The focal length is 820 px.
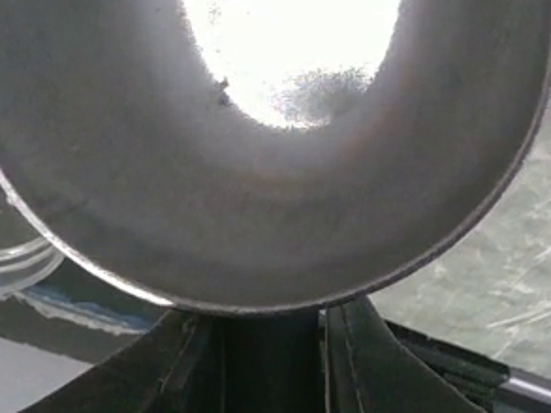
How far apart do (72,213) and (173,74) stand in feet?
0.099

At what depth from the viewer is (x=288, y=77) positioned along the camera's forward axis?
13.1 centimetres

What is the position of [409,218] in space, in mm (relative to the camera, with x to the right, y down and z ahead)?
(19, 2, 116)

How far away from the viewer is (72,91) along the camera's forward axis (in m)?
0.118

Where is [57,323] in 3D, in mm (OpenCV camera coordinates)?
(-107, 57, 409)

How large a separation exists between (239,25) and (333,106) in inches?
0.78

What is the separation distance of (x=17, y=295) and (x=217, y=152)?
0.290 meters

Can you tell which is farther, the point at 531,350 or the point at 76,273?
the point at 531,350

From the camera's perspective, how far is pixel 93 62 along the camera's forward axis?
4.80 inches

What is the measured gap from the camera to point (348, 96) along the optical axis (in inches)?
5.13

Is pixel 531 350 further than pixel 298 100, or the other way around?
pixel 531 350

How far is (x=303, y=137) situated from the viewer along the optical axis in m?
0.131

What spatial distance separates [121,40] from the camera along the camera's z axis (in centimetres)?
12.5

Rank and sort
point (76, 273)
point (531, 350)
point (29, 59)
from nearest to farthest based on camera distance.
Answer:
point (29, 59) → point (76, 273) → point (531, 350)

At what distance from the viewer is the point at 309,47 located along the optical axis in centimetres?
13.0

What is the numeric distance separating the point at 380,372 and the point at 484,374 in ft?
1.184

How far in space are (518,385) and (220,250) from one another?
0.362m

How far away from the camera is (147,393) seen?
0.284 feet

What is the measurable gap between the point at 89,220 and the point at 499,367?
35.6 cm

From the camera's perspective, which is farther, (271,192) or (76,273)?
(76,273)

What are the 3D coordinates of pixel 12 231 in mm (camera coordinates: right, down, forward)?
(-112, 11, 355)

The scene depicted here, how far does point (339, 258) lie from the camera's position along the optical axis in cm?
11.6

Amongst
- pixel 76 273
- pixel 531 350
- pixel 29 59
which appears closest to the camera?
pixel 29 59
